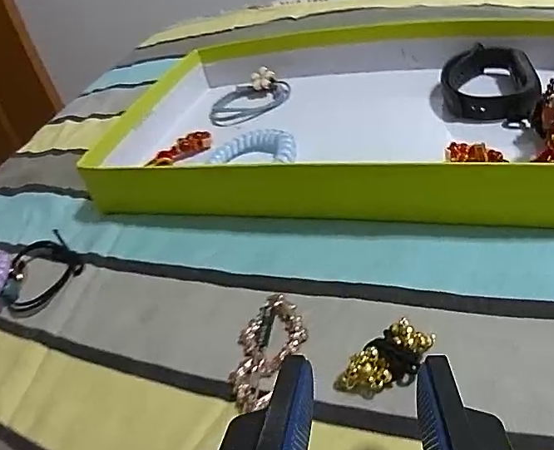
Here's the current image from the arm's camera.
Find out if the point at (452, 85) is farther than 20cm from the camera Yes
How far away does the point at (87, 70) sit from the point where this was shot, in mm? 1365mm
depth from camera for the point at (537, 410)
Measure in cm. 13.6cm
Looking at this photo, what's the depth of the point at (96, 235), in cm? 28.2cm
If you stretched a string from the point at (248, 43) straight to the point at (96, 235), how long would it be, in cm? 17.6cm
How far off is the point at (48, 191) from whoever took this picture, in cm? 33.8cm
